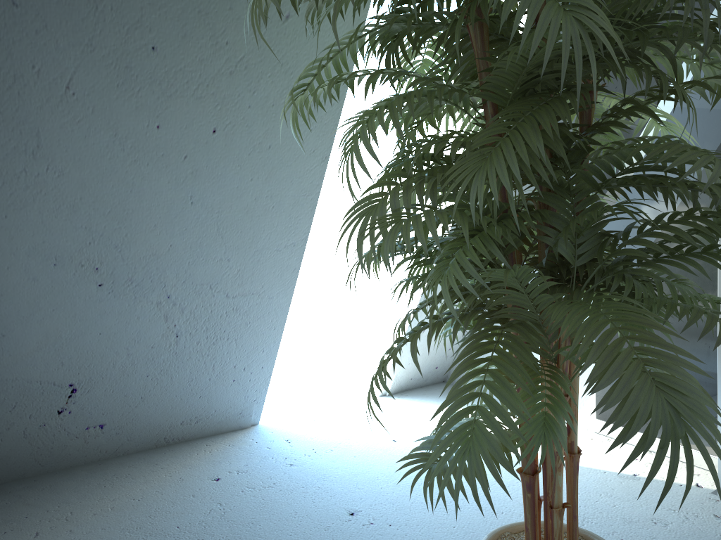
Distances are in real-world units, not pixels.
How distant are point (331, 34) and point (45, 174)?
883 mm

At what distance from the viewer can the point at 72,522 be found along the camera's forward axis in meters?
2.06

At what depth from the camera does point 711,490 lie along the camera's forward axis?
206cm

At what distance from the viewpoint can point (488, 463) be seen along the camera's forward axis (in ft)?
3.06

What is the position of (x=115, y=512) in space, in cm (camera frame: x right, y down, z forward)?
(-83, 83, 212)

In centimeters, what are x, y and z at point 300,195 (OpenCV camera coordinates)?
(-21, -25, 214)

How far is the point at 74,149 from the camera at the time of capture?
5.51 feet

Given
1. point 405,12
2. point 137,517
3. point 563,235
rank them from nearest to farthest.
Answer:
point 563,235 < point 405,12 < point 137,517

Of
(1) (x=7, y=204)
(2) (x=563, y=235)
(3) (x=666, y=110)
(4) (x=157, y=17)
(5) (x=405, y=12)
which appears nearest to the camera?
(2) (x=563, y=235)

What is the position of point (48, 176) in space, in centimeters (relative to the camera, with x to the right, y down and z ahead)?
(-85, -26, 170)

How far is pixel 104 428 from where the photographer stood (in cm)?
247

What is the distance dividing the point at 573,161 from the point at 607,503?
1.36 meters

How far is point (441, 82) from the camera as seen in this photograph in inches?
45.3

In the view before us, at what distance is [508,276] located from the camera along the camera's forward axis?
105cm

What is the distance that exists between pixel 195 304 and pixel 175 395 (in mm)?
500

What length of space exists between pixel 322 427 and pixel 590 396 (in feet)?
3.85

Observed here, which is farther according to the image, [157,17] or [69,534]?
[69,534]

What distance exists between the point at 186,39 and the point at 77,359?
119cm

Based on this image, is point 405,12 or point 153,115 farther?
point 153,115

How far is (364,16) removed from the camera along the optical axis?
181cm

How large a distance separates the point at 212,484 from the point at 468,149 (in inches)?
70.7

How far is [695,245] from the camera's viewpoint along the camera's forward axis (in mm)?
975

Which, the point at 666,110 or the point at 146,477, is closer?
the point at 666,110
